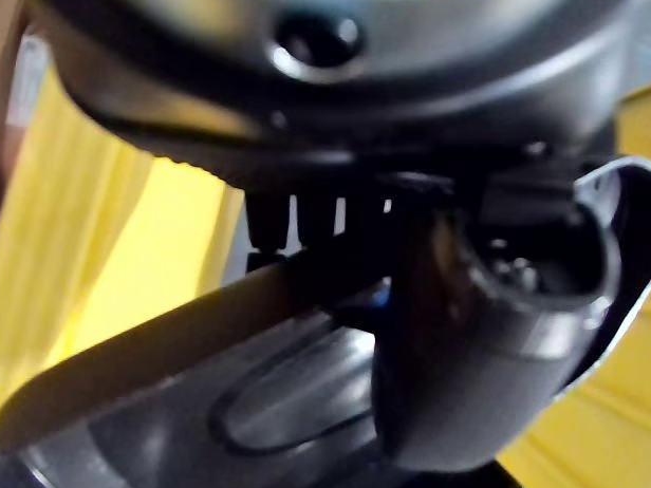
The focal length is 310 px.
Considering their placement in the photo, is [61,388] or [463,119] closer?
[463,119]

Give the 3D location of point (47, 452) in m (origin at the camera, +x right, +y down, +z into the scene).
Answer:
(-0.070, 0.052, 0.080)

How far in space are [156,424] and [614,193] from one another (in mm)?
162

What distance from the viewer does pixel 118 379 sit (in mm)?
87

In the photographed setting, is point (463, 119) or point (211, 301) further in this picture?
point (211, 301)

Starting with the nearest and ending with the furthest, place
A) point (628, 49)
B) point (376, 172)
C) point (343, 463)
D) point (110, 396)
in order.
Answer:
point (628, 49) → point (376, 172) → point (110, 396) → point (343, 463)

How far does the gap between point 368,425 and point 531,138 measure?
9.8 centimetres

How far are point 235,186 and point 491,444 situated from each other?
0.08 m

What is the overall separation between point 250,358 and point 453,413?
0.05 metres

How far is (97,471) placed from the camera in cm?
8.8

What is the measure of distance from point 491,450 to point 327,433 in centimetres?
5.7

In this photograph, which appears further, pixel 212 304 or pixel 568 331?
pixel 212 304

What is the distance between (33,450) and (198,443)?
0.04m

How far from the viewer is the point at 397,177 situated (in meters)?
0.06

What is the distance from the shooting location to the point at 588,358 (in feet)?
0.44

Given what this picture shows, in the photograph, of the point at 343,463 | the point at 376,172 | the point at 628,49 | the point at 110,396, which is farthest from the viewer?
the point at 343,463

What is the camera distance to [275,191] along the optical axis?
0.08 m

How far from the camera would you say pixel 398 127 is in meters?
0.05

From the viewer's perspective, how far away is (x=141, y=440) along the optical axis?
0.09 meters

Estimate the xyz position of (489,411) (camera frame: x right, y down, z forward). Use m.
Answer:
(0.032, 0.032, 0.058)

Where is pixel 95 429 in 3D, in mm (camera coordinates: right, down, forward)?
(-59, 48, 83)

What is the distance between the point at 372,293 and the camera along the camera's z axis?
84 millimetres

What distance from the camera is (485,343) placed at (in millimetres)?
51
